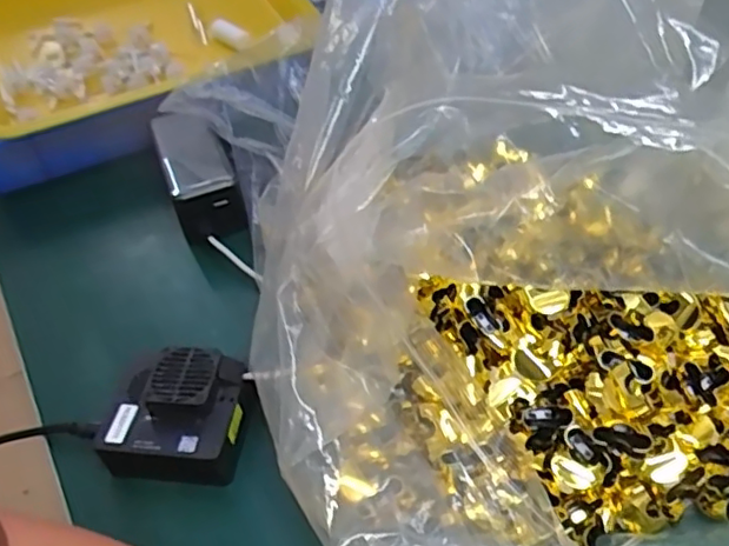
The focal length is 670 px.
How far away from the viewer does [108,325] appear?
0.509 m

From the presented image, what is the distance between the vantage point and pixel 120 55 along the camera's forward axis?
2.171ft

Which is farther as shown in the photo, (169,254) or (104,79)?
(104,79)

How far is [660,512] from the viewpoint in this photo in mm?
358

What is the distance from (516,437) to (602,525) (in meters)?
0.061

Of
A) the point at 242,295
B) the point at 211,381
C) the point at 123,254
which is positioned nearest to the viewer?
the point at 211,381

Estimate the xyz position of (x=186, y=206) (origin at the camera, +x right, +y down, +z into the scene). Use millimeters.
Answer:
(-139, -52, 524)

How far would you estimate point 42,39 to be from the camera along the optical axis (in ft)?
2.340

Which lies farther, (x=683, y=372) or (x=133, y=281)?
(x=133, y=281)

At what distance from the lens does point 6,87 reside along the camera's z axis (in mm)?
638

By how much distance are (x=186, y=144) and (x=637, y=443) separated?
43.5 cm

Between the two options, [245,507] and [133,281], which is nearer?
[245,507]

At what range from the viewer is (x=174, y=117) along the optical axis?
57.1 cm

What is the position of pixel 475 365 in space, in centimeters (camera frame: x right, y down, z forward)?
(6.3, 5.2, 37.5)

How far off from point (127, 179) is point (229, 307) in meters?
0.200

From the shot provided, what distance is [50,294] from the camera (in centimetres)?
54.2

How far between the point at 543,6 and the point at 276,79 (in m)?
0.215

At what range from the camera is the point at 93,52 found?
0.663 meters

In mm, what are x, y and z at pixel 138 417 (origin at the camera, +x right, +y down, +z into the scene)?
(-133, 85, 395)

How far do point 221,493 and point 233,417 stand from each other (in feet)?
0.153

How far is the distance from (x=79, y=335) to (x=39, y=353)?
0.030m

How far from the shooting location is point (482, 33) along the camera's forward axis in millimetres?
496

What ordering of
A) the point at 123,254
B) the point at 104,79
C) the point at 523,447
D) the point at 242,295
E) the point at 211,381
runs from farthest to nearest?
the point at 104,79 → the point at 123,254 → the point at 242,295 → the point at 211,381 → the point at 523,447
